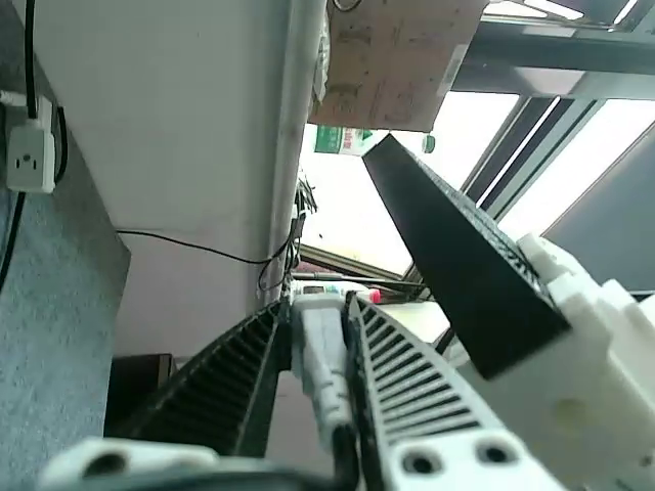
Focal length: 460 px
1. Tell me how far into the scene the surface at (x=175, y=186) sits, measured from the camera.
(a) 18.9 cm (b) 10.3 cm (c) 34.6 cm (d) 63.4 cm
d
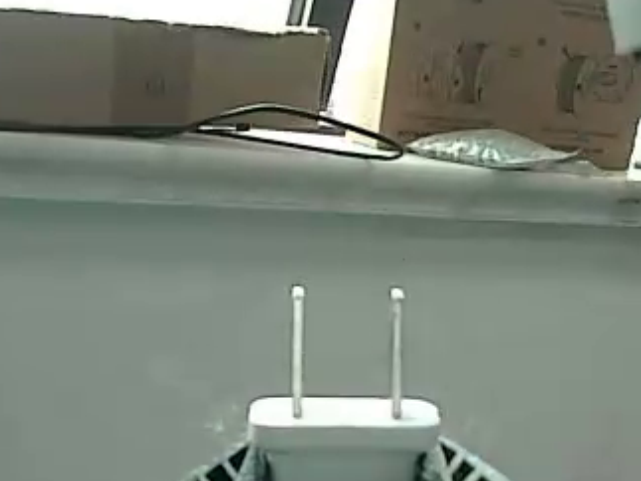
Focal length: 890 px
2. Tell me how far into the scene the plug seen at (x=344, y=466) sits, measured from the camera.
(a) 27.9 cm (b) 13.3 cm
b
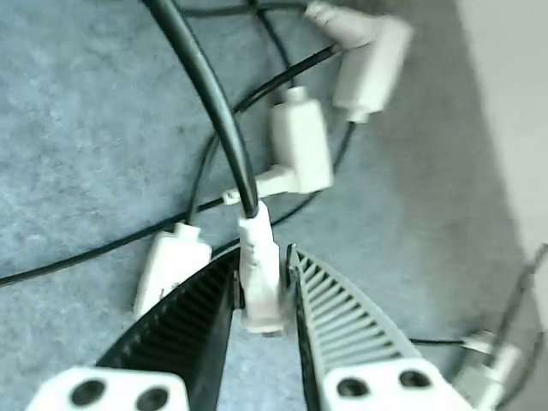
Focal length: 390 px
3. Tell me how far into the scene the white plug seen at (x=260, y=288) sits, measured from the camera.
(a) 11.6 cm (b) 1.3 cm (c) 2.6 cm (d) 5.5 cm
a
